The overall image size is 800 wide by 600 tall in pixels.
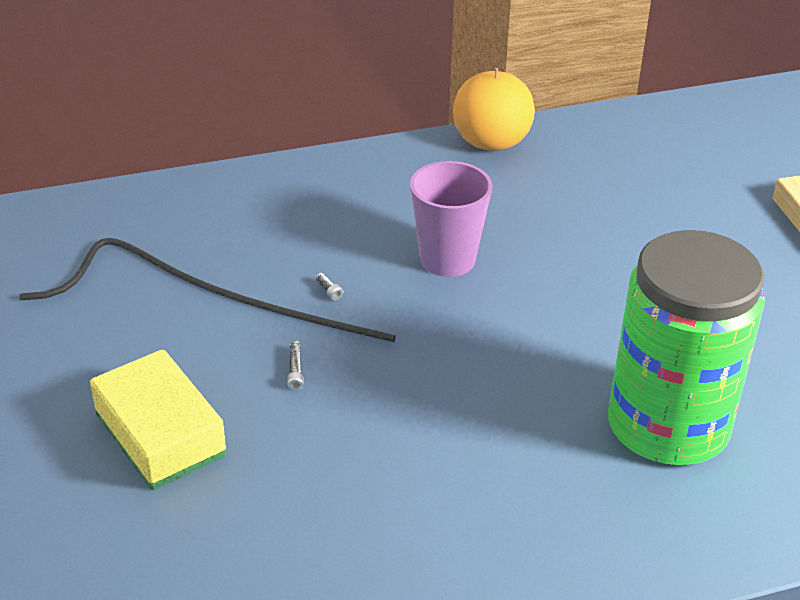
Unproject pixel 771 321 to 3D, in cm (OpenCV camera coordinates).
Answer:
(29.9, 1.7, 104.4)

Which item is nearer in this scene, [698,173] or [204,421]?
[204,421]

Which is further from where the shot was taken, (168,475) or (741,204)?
(741,204)

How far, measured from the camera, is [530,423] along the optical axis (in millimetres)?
952

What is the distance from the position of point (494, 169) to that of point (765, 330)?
30.3cm

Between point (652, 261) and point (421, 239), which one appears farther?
point (421, 239)

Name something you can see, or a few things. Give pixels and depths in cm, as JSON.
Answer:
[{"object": "cup", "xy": [449, 225], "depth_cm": 103.8}, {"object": "jar", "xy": [685, 346], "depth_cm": 84.5}]

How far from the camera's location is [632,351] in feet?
2.89

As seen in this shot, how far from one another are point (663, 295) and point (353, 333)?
283 millimetres

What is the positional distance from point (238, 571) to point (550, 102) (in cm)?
181.3

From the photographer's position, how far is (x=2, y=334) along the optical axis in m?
1.02

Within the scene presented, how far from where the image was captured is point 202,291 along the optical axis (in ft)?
3.49

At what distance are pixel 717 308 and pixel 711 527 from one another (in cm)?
15.8

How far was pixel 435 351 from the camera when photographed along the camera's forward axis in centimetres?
101.1

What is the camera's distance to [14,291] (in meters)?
1.06

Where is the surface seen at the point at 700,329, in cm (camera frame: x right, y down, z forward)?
(19.4, 1.9, 83.5)

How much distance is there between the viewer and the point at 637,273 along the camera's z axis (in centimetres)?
86.2

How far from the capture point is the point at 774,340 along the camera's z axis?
3.367ft
